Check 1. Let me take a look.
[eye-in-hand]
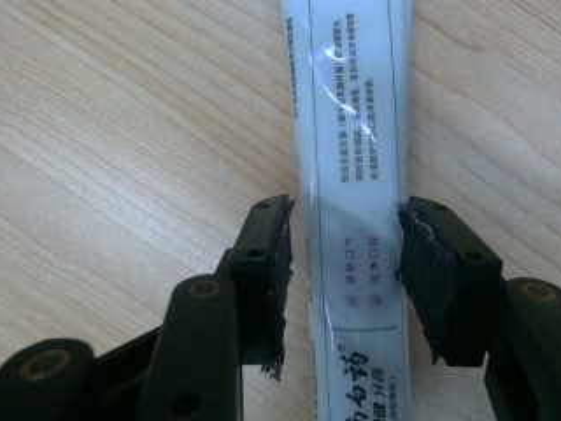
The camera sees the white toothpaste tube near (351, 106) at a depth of 11.1 cm.
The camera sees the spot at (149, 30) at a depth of 13.6 cm.
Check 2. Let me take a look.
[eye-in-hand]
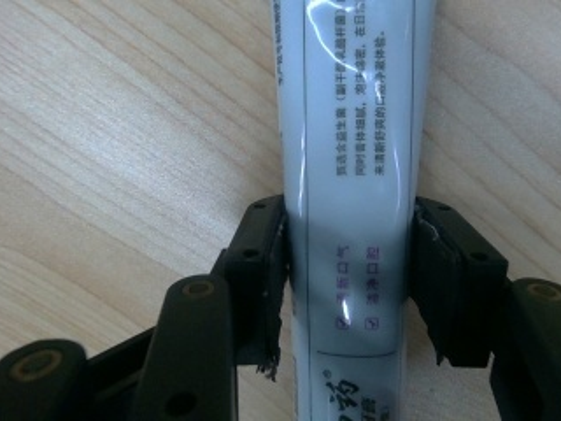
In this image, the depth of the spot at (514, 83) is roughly 9.7 cm.
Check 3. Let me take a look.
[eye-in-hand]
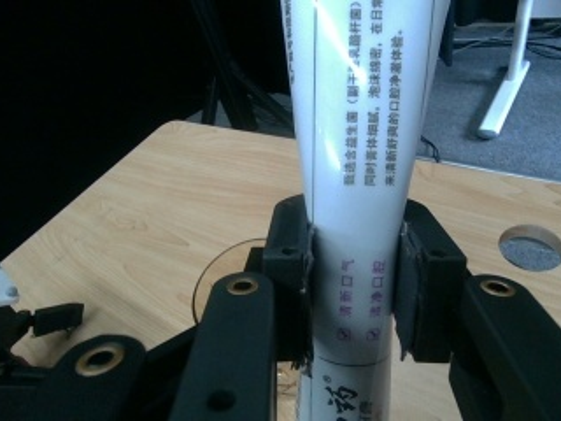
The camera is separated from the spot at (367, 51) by 7.0 cm.
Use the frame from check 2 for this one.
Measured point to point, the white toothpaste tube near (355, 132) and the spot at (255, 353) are 5.1 cm apart.
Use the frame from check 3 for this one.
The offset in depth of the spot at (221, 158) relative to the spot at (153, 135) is -9.6 cm.
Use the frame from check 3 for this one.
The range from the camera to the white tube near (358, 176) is 7.9 cm.
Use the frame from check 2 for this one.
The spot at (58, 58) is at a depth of 10.6 cm.
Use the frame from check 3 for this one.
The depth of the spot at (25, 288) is 45.2 cm.
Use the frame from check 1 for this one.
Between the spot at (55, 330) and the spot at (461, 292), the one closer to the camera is the spot at (461, 292).
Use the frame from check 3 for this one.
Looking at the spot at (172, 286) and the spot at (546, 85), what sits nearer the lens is the spot at (172, 286).
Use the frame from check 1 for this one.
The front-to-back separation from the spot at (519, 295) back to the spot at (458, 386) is 6.5 cm.
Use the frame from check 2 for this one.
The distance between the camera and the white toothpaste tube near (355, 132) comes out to 8.4 cm.
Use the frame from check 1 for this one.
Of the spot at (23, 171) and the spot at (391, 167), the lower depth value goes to the spot at (391, 167).
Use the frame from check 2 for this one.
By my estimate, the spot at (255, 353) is 7.4 cm from the camera.
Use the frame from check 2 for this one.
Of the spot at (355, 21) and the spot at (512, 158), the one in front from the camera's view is the spot at (355, 21).
